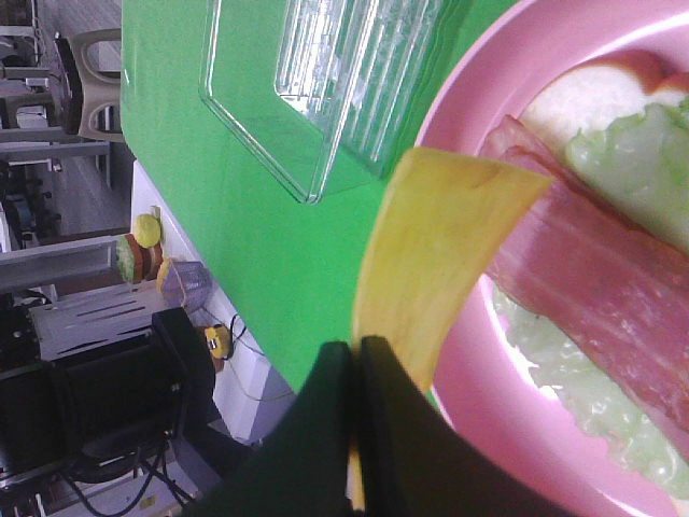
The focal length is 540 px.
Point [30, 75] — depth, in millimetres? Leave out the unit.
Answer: 3360
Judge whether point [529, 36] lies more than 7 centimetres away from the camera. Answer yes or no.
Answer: yes
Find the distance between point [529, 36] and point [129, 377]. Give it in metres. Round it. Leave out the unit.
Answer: 0.46
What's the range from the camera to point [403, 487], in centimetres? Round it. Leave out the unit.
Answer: 7
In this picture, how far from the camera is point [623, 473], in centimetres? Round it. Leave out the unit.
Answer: 20
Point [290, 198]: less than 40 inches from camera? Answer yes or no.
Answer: yes
